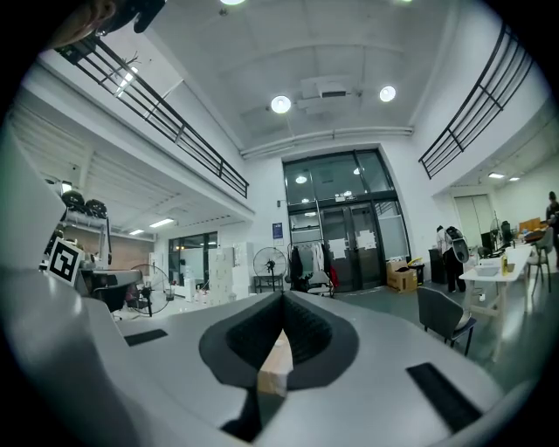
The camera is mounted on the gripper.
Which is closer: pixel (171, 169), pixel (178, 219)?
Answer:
Pretty sure it's pixel (171, 169).
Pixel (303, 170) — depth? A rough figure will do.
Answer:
Roughly 15 ft.
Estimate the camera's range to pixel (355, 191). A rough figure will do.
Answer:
13 ft, roughly.
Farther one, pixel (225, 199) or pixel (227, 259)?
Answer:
Pixel (227, 259) is further away.
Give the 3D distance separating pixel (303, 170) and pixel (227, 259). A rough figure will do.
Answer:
It's about 13 ft.
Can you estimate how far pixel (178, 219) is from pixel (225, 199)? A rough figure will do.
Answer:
That's roughly 9 ft.
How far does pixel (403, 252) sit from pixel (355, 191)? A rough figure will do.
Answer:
Somewhere around 8 ft.
